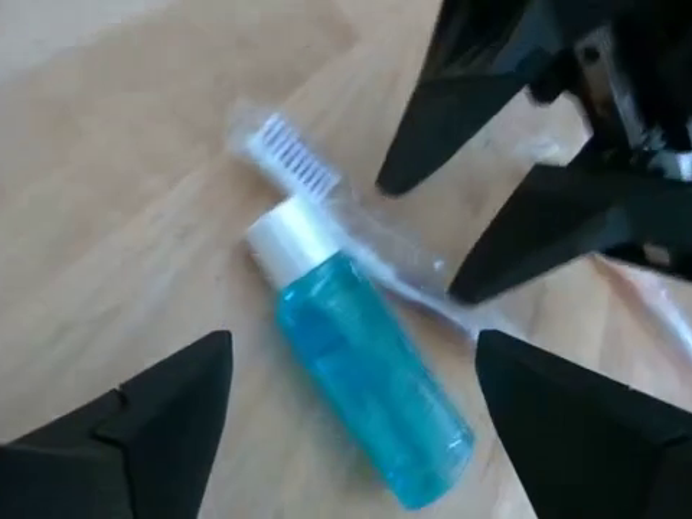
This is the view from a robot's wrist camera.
- how far in front of the tool tip is the small blue tube near (371, 368), along the approach
- About 0.5 in along the axis.
- What would it take, sideways and vertically, for the arm to point at the small blue tube near (371, 368)?
- Adjust 0.3 in right and 0.6 in down.
